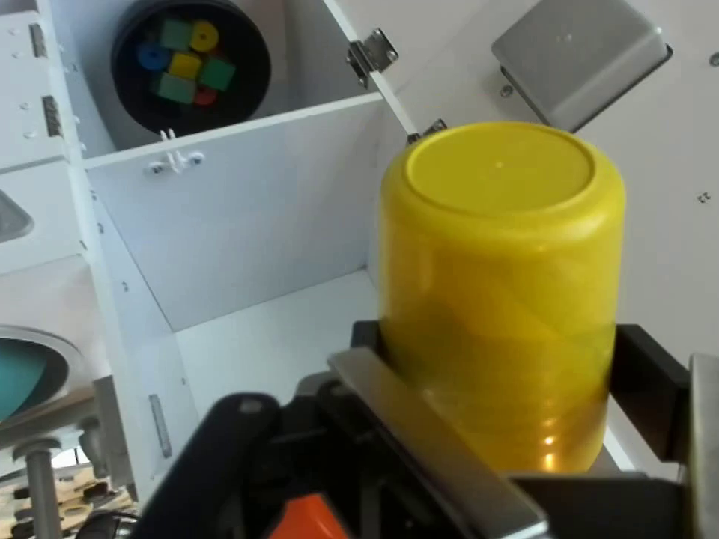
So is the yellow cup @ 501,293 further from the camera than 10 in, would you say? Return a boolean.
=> false
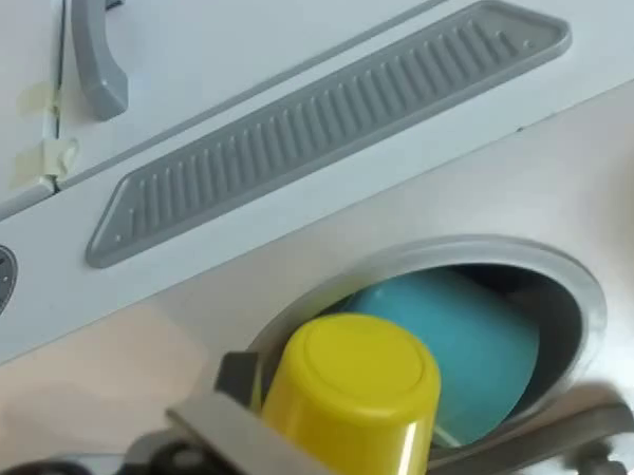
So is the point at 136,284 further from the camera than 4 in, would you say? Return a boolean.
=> true
